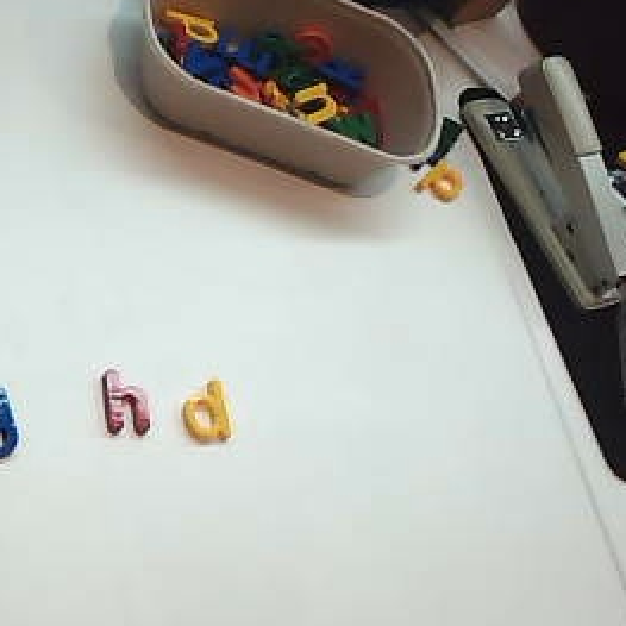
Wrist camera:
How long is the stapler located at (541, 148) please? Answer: About 0.149 m
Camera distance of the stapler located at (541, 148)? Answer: About 0.708 m
